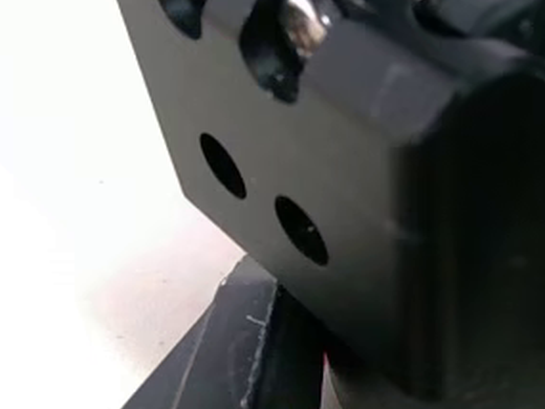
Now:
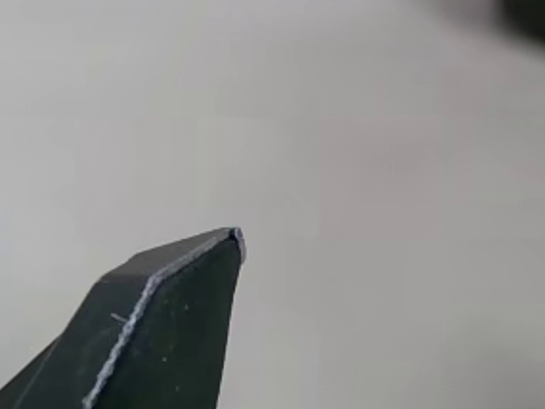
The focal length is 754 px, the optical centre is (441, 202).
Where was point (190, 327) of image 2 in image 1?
on the gripper
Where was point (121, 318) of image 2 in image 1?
on the gripper
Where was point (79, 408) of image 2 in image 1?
on the gripper
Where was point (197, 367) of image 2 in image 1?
on the gripper
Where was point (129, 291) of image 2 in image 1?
on the gripper
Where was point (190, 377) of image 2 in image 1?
on the gripper
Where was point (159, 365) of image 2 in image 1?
on the gripper
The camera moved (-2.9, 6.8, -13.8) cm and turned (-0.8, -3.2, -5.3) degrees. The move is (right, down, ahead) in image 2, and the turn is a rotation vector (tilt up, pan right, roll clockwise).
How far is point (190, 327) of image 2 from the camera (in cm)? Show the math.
In image 1: it moves with the camera, so can't triangulate
Depth by eye ≈ 8.0 cm
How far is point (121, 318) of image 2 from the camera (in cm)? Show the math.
In image 1: it moves with the camera, so can't triangulate
Depth by eye ≈ 6.9 cm
